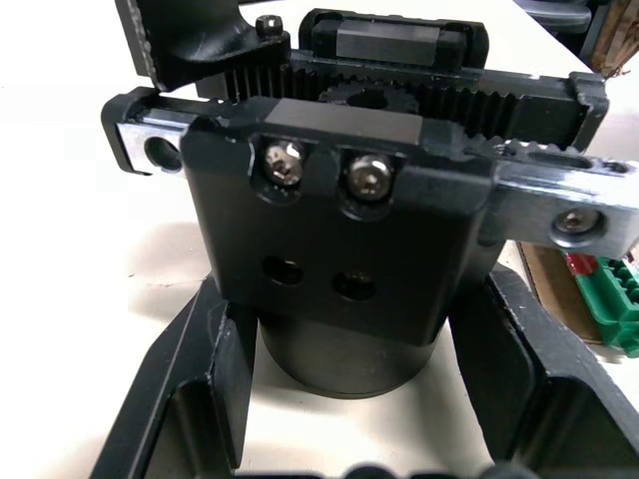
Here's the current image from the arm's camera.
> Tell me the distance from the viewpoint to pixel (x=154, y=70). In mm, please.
65mm.
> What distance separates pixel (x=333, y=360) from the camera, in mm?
76mm.
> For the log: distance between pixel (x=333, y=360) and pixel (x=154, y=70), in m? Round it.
0.06m.
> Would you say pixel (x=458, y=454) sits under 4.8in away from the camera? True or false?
True.
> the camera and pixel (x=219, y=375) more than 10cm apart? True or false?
False.
